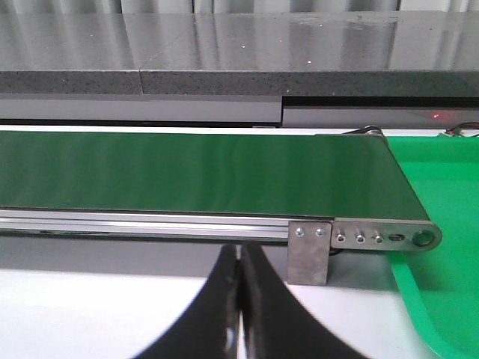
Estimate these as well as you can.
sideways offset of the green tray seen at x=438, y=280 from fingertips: Right 7 inches.
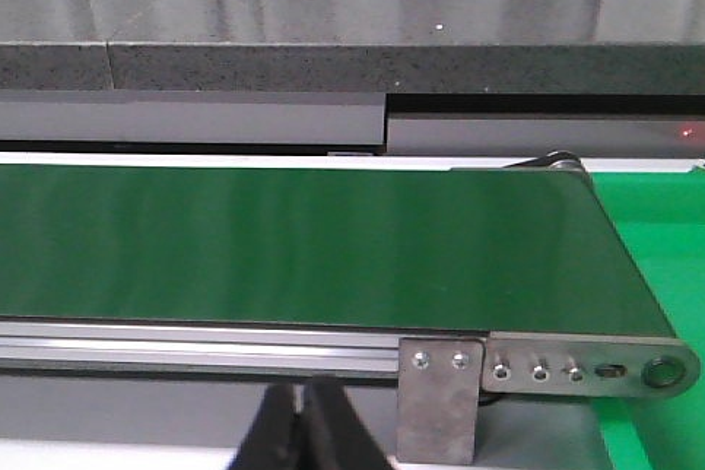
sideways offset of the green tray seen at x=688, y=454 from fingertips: Right 7 inches.
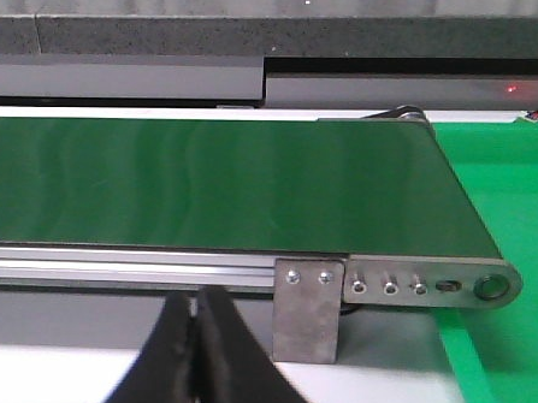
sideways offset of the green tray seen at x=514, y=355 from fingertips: Right 7 inches.
